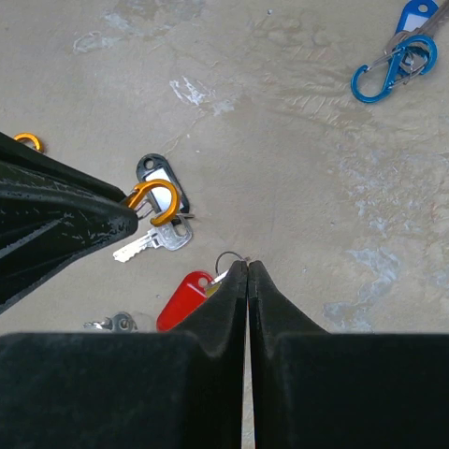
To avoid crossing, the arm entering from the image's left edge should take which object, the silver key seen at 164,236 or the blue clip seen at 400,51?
the silver key
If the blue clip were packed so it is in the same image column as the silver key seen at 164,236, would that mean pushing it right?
no
